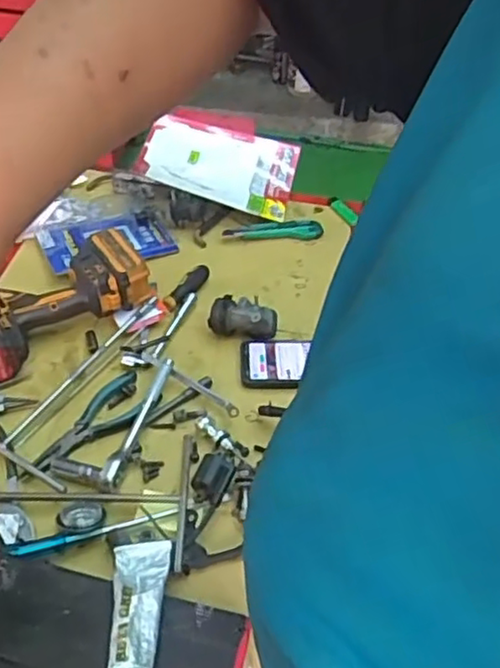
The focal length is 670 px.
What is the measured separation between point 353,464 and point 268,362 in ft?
2.040

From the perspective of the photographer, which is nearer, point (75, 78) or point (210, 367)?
point (75, 78)

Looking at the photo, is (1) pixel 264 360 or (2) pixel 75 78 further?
(1) pixel 264 360

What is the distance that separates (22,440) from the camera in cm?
81.6

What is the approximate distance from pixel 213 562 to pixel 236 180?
0.690m

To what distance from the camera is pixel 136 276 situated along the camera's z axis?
0.946 m

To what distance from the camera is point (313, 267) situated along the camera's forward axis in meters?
1.104

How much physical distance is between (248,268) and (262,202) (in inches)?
5.92

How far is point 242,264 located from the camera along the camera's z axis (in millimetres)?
1102

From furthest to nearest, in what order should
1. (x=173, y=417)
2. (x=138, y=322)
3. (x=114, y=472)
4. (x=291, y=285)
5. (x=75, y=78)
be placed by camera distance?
(x=291, y=285) → (x=138, y=322) → (x=173, y=417) → (x=114, y=472) → (x=75, y=78)

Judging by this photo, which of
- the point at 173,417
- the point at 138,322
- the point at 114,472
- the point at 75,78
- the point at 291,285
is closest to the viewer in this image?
the point at 75,78

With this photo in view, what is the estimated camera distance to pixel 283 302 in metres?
1.030

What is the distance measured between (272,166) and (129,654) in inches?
35.81

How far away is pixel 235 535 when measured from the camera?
75.9cm

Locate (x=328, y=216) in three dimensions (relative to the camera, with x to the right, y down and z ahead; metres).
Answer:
(0.141, -0.210, 1.200)

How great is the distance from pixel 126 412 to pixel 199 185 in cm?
47.0

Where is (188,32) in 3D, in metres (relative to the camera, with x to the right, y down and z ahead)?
(-0.032, -0.155, 0.340)

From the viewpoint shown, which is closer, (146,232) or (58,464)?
(58,464)

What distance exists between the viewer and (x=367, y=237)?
1.161 ft

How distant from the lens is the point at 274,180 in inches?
47.40

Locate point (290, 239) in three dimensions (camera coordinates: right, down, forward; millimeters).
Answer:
(70, -163, 1155)

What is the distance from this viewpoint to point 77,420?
848 mm

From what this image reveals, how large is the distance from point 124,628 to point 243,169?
0.878m
